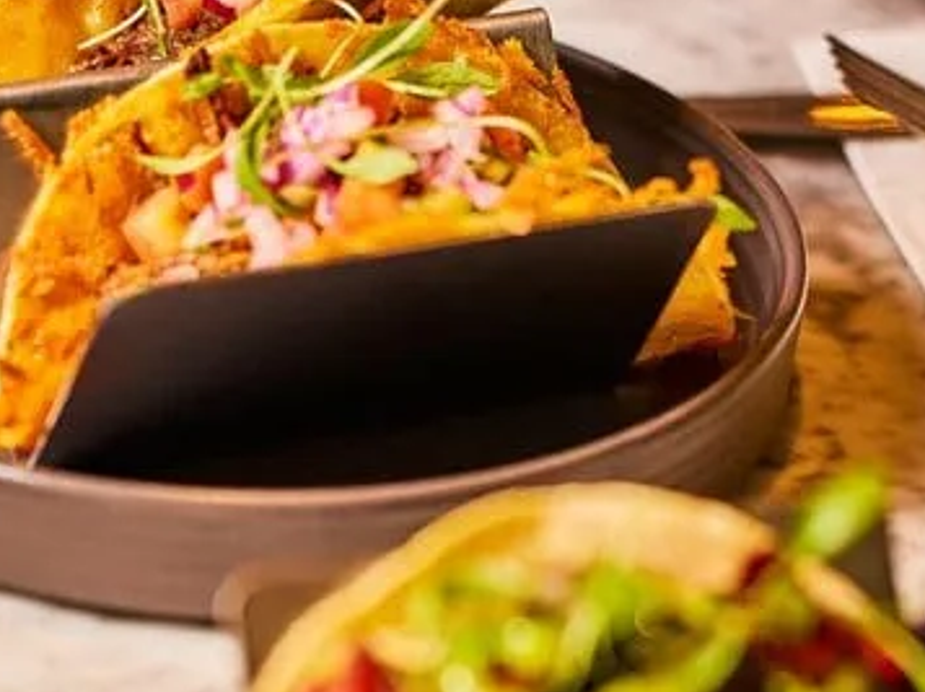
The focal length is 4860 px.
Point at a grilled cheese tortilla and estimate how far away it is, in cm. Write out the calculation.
Position in the image: (309, 185)
Opposite edges: (14, 247), (713, 169)
Size in pixels = √((713 - 14)² + (247 - 169)²) = 703 px
Real size ≈ 14.3 cm
Distance = focal length · real size / size in pixels = 4860 · 14.3 / 703 = 98.9 cm
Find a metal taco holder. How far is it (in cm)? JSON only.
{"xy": [200, 322], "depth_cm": 92.8}
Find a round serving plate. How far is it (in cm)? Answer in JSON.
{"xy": [218, 514], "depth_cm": 91.7}
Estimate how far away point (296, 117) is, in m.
0.987
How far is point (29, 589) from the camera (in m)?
0.943
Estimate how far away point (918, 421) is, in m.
1.032
